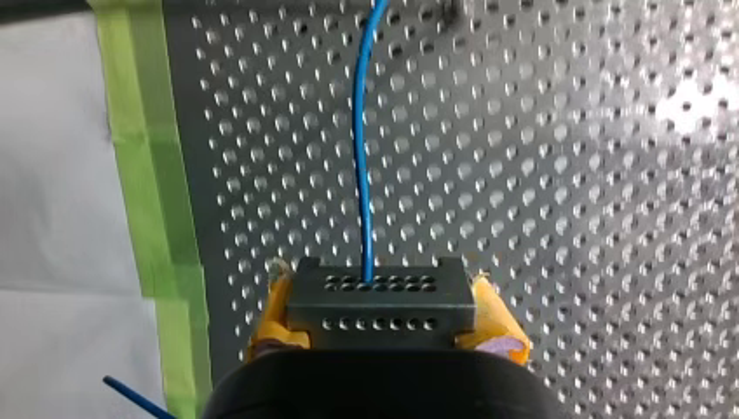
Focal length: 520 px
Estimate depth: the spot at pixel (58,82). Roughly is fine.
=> about 37 centimetres
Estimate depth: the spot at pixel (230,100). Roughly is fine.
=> about 35 centimetres
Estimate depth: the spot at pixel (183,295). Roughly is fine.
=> about 39 centimetres
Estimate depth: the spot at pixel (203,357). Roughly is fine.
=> about 40 centimetres
